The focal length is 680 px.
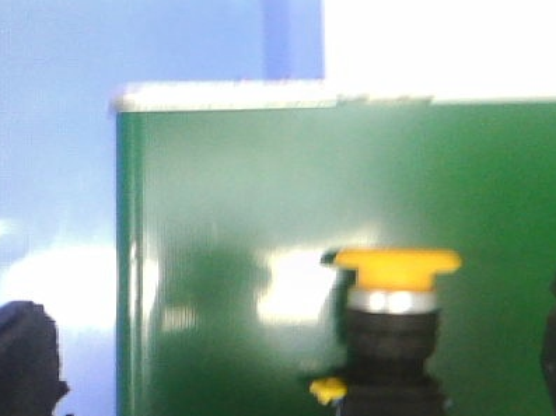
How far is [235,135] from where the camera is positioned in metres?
0.238

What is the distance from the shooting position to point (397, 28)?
31.6 cm

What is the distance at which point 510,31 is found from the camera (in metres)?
0.319

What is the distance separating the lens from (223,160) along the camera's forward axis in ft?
0.779

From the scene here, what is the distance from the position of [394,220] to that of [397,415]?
6.7 centimetres

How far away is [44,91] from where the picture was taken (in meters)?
0.300

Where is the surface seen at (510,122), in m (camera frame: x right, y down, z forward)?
(0.084, -0.031, 0.246)

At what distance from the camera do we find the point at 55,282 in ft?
0.960

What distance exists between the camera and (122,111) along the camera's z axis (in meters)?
0.238

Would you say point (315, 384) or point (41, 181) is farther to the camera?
point (41, 181)

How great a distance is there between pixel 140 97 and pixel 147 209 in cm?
3.9

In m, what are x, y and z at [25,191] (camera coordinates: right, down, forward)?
(-0.106, -0.007, 0.296)

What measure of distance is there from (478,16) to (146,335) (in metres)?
0.211

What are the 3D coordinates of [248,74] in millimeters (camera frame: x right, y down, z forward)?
(-13, -59, 304)

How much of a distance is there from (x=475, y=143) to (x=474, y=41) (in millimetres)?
94

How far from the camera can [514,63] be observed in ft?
1.041

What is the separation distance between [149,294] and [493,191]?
0.125 metres

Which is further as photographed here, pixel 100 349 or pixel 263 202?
pixel 100 349

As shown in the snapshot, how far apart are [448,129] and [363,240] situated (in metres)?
0.051

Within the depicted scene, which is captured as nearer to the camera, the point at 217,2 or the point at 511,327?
the point at 511,327

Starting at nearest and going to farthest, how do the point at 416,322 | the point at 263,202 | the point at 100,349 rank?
the point at 416,322, the point at 263,202, the point at 100,349

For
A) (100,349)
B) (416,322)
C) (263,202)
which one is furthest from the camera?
(100,349)

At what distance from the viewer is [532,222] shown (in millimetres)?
244
